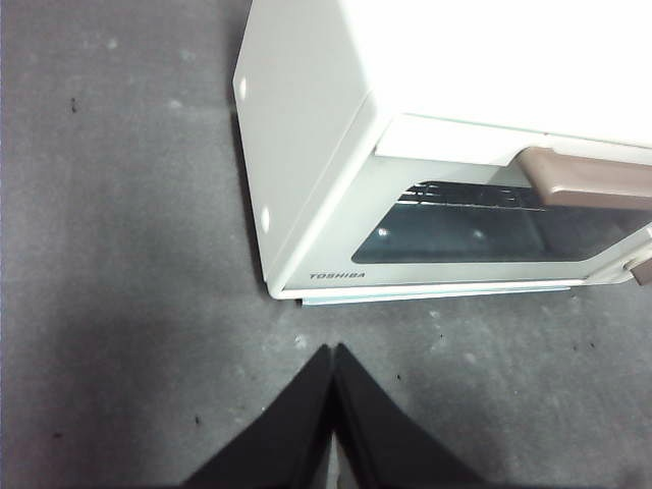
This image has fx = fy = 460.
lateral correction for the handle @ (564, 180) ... Right
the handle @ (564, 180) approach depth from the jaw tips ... 10 centimeters
